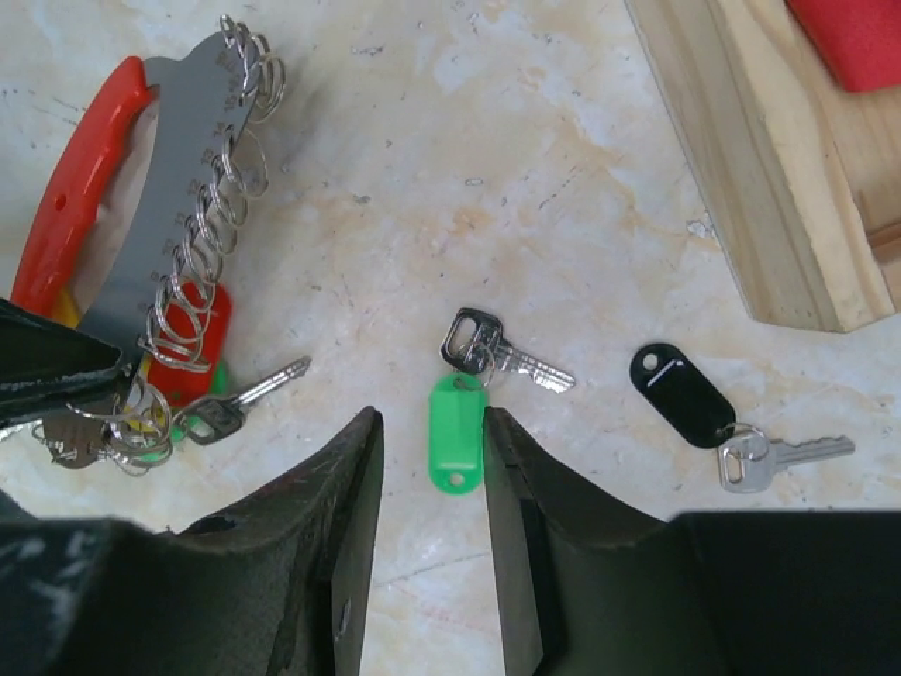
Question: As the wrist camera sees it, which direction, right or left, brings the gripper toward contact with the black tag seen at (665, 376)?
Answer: Right

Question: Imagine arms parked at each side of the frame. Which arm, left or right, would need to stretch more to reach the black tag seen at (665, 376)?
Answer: Left

